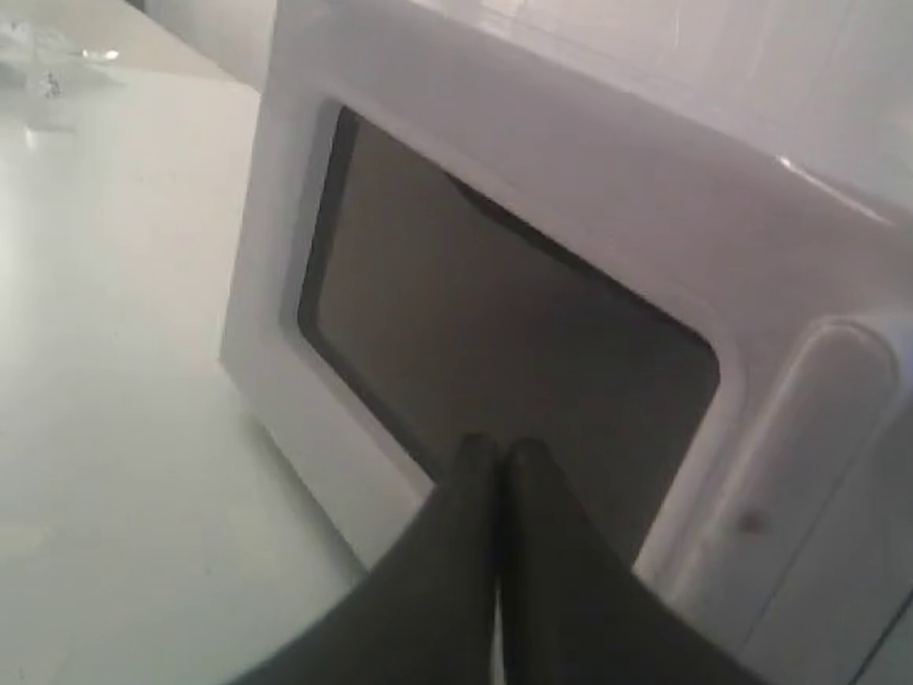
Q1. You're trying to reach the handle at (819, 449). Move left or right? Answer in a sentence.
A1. In this image, the handle at (819, 449) sits on the gripper's right.

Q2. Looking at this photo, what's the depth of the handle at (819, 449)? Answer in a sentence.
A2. The camera depth at the handle at (819, 449) is 163 millimeters.

